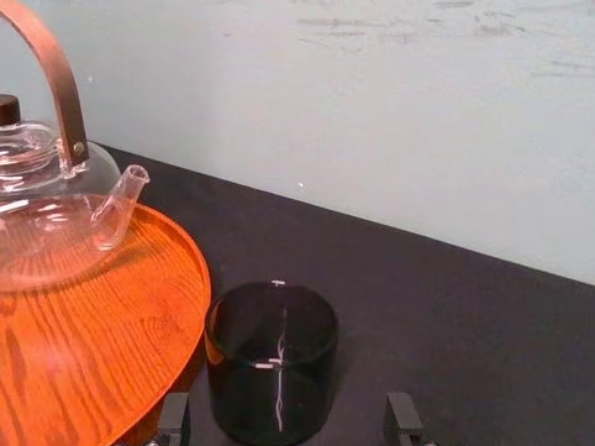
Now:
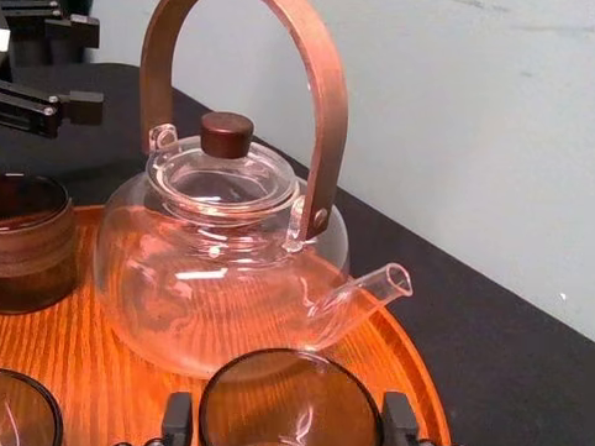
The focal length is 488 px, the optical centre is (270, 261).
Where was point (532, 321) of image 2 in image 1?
[282, 206]
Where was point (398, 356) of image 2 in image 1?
[178, 243]
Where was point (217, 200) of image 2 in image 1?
[6, 154]
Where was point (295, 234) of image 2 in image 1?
[65, 164]
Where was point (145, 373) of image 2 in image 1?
out of view
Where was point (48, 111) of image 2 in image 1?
out of view
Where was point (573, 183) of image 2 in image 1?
[278, 103]
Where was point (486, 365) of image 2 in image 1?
[248, 237]
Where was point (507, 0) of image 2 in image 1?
out of view
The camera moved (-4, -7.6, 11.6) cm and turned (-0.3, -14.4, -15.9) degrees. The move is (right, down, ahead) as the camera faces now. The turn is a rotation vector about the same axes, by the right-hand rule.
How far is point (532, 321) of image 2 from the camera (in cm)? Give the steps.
Same point in image 1: (282, 206)
Lens distortion: small
Without the rotation = (282, 206) rotated by (0.3, 14.4, 15.9) degrees = (423, 224)
Parallax in x = 423 - 532 = -109 px
Pixels from centre = 423 - 270 = 153 px
Depth = (focal length × move right - pixels from centre × move ahead) / parallax = (488 × (-4) - 153 × 11.6) / (-109) = (-1952 - 1774.8) / (-109) = -3726.8 / (-109) = 34.2 cm
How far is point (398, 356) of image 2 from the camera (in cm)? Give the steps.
Same point in image 1: (178, 243)
Lens distortion: small
Without the rotation = (178, 243) rotated by (0.3, 14.4, 15.9) degrees = (309, 233)
Parallax in y = 233 - 356 = -123 px
Pixels from centre = 233 - 261 = -28 px
Depth = (focal length × move down - pixels from centre × move ahead) / parallax = (488 × (-7.6) - (-28) × 11.6) / (-123) = (-3708.8 - (-324.8)) / (-123) = -3384 / (-123) = 27.5 cm
